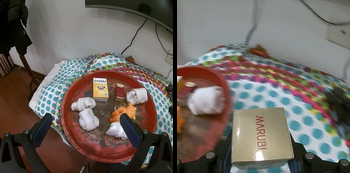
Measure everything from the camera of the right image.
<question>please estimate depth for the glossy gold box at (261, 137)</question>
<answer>Roughly 8.0cm.</answer>
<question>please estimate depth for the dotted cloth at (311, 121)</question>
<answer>Roughly 23.4cm.</answer>
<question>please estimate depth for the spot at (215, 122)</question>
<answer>Roughly 21.8cm.</answer>
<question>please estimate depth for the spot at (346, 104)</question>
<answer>Roughly 19.9cm.</answer>
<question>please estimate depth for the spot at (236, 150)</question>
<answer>Roughly 7.3cm.</answer>
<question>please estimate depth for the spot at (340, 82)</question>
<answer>Roughly 34.6cm.</answer>
